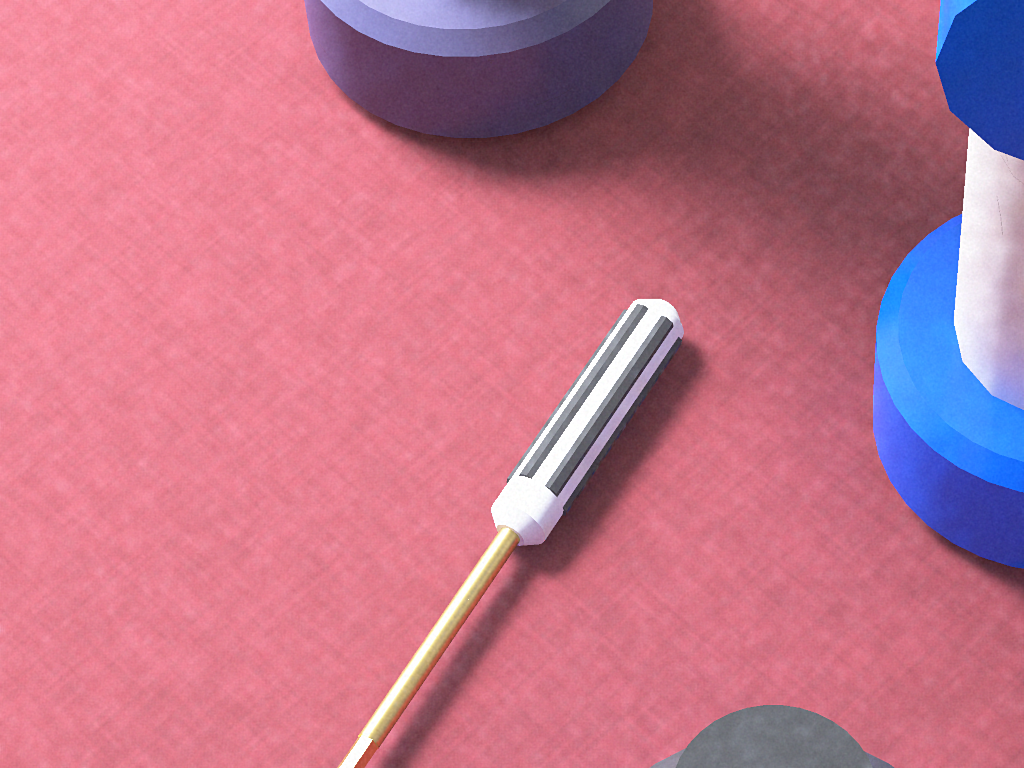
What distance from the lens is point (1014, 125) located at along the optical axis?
1.804 ft

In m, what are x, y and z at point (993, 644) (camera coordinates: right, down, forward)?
(0.092, 0.050, 0.647)

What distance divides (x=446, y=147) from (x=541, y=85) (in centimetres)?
2.8

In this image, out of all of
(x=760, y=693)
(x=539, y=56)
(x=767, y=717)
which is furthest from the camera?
(x=539, y=56)

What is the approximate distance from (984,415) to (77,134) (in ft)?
0.707

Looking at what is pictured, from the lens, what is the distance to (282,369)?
693 millimetres

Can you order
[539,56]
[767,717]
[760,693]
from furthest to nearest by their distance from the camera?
1. [539,56]
2. [760,693]
3. [767,717]

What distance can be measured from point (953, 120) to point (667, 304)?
82mm

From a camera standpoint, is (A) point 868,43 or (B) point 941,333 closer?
(B) point 941,333

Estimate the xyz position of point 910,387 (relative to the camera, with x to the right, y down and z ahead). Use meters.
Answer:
(0.076, 0.001, 0.640)

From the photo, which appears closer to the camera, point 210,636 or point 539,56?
point 210,636

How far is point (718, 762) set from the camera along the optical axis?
489 mm

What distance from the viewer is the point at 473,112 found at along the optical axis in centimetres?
71.2

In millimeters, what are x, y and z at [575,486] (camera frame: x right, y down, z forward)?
(12, 20, 663)

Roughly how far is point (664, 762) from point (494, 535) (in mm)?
141

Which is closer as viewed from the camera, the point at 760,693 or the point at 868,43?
the point at 760,693

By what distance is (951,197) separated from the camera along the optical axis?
2.321ft

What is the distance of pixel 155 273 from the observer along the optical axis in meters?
0.709

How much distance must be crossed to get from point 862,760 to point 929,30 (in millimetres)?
281

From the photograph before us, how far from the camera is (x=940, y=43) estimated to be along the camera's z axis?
53.8 cm

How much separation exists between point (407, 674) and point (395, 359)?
80 mm

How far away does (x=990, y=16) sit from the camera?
529mm

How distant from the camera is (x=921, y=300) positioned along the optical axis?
0.650 meters
